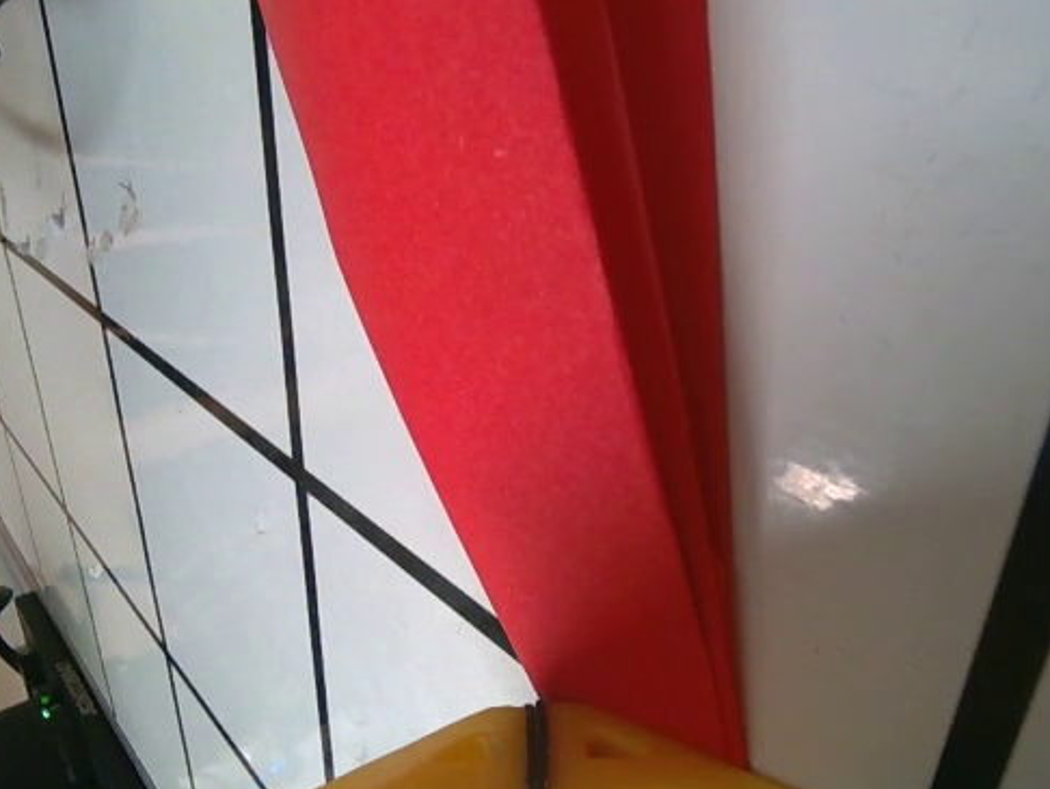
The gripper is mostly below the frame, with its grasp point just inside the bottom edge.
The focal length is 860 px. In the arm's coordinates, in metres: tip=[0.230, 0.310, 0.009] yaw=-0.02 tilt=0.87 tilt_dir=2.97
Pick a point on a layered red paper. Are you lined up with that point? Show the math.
Layered red paper: pixel (482, 236)
Going straight down, the gripper lands at: (572, 736)
Offset right in the image: about 0.000 m
Offset up in the image: about 0.055 m
Image right, in the arm's axes = (cos(yaw), sin(yaw)) = (cos(-0.02), sin(-0.02)) = (1.000, -0.020)
Image up, in the arm's axes = (-sin(yaw), cos(yaw)) = (0.020, 1.000)
Move = offset right * image right + offset up * image up = 0.000 * (1.000, -0.020) + 0.055 * (0.020, 1.000) = (0.001, 0.055) m
Goal = tip + move = (0.230, 0.310) + (0.001, 0.055) = (0.231, 0.365) m
Distance to move = sqrt(0.001^2 + 0.055^2) = 0.055 m
Lined up (within 0.02 m)? 0.055 >= 0.02, so no
